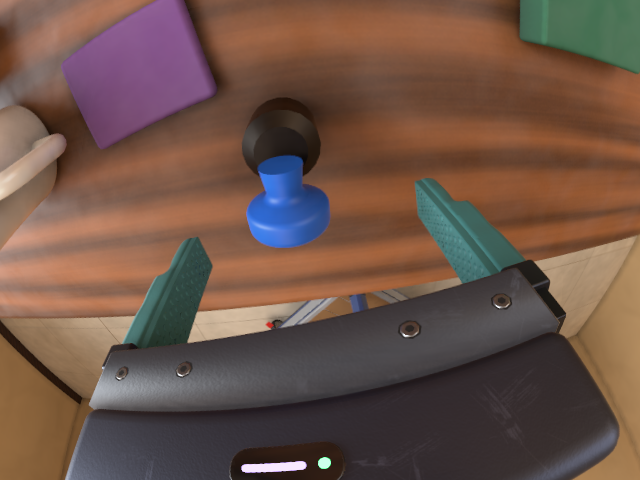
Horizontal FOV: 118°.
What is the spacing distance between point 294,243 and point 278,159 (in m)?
0.035

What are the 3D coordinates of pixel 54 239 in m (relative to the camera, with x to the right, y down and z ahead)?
(-0.207, 0.000, 0.181)

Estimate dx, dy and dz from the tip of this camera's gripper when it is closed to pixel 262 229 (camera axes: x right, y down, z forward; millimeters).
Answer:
(-16, 3, -32)

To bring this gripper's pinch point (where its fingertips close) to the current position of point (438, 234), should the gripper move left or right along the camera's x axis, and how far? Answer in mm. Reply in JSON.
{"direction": "right", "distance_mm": 56}

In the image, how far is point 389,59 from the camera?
0.138 meters

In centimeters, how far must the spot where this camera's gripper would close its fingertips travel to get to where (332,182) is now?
4.0

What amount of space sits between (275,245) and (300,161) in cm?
3.5

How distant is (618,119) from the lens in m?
0.156

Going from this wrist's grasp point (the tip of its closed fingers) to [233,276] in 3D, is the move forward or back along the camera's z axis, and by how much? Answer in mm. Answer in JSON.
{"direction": "forward", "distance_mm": 66}

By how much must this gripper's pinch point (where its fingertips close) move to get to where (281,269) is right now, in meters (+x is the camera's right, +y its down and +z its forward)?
(-0.021, 0.028, 0.065)

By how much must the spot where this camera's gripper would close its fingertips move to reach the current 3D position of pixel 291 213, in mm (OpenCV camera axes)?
(-5, -3, -32)

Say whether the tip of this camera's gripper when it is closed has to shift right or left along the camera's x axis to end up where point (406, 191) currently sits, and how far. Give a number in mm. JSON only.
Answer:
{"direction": "right", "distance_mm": 60}

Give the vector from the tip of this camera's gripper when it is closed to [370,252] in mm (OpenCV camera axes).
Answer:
(42, 16, 63)

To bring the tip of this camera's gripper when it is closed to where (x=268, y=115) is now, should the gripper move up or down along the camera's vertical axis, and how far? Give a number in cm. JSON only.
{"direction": "up", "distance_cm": 4.6}

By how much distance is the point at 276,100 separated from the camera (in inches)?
5.52

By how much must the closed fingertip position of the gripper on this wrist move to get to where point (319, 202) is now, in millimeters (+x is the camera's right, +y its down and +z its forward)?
(6, -8, -26)

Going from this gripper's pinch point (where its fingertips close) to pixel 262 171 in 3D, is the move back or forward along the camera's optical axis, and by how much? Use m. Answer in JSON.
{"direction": "back", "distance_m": 0.036}

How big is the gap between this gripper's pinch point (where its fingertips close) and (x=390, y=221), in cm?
7.2

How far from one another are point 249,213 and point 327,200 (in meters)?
0.033

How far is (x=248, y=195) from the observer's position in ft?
0.589
